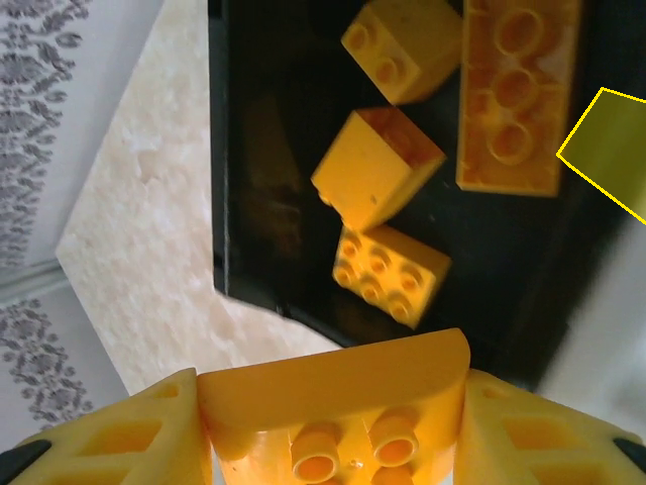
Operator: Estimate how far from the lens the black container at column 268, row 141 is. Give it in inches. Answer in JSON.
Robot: {"result_in": 5.7}
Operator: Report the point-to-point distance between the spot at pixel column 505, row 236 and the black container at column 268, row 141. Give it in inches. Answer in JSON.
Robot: {"result_in": 4.0}
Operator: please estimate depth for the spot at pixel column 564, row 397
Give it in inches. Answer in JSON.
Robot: {"result_in": 6.5}
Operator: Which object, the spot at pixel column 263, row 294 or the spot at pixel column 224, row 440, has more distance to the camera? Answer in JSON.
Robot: {"result": "spot at pixel column 263, row 294"}
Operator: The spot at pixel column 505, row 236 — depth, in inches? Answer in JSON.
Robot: {"result_in": 6.4}
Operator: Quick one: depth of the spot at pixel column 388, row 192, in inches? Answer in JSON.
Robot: {"result_in": 6.1}
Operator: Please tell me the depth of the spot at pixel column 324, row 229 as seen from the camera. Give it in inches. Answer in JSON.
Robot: {"result_in": 7.6}
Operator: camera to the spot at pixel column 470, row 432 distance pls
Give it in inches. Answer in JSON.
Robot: {"result_in": 2.7}
